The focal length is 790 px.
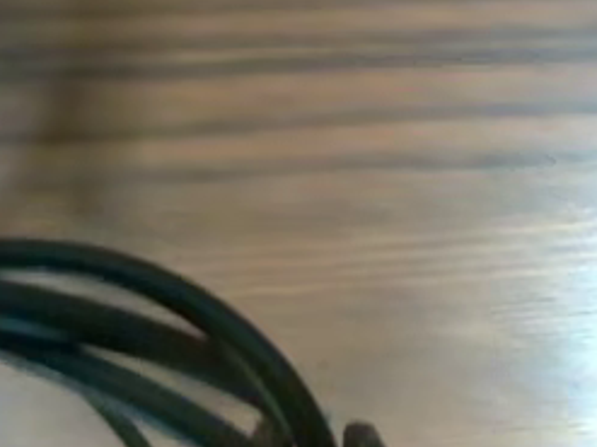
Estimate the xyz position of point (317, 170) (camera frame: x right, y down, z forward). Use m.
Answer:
(0.004, -0.010, 0.142)

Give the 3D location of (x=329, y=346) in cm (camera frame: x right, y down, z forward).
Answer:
(0.6, 2.4, 15.9)

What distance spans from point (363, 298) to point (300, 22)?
55 mm

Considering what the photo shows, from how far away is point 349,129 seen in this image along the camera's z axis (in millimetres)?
139

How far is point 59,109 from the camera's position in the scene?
13.9cm

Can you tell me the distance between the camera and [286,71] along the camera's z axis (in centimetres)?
13.5

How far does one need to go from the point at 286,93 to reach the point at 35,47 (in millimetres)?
44

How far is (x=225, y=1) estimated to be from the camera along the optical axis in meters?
0.130

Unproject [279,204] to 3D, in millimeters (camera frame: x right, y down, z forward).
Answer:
(-3, -4, 146)

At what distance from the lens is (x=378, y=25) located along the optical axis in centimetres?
13.1

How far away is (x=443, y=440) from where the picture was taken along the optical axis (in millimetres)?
168

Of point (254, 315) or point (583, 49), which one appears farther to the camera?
point (254, 315)

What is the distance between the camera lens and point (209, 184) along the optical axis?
14.4 centimetres

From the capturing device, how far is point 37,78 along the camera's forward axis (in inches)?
5.39

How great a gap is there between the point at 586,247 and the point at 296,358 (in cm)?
6.1

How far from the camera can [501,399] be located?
163mm

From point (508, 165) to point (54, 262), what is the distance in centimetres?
8.4

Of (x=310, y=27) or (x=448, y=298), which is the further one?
(x=448, y=298)

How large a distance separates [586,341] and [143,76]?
0.100 metres

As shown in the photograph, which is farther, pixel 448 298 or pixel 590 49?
pixel 448 298

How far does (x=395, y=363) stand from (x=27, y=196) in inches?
3.08
